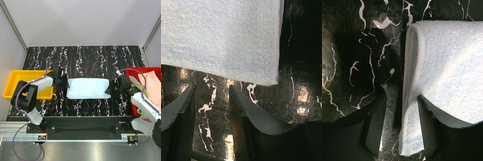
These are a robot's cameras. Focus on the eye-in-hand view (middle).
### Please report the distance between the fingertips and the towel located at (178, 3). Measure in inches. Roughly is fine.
5

